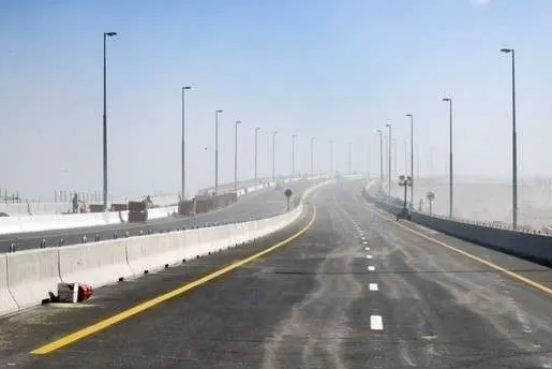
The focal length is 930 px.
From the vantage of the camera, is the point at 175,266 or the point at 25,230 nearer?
the point at 175,266

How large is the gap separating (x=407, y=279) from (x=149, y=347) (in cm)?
1208

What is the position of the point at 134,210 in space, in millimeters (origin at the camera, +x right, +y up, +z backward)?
(-11824, -2195, -77506)

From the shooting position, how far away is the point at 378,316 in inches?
572

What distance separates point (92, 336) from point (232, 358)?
8.55 ft

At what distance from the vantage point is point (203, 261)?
30.2 meters

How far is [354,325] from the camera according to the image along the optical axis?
13.4m

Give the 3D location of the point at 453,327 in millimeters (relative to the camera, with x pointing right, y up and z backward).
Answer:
(2550, -2051, -13265)

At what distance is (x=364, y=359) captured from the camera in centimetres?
1033

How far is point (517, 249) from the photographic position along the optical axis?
1414 inches

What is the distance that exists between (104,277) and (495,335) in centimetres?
1004

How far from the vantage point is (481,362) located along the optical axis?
10.3m

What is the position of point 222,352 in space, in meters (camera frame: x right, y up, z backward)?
(-0.63, -1.96, -10.86)

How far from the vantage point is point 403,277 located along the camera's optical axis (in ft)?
75.7

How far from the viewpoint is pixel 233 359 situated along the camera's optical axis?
33.8 ft

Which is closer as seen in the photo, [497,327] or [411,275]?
[497,327]

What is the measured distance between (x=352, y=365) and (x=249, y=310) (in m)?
5.60

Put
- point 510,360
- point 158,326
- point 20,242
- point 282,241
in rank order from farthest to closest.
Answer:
point 282,241 > point 20,242 > point 158,326 > point 510,360

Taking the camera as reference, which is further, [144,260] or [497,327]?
[144,260]

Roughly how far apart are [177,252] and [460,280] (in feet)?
32.5

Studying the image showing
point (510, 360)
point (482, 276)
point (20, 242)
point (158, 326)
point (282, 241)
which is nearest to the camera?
point (510, 360)

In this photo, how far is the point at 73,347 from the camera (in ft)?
36.6

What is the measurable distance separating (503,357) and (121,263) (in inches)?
510
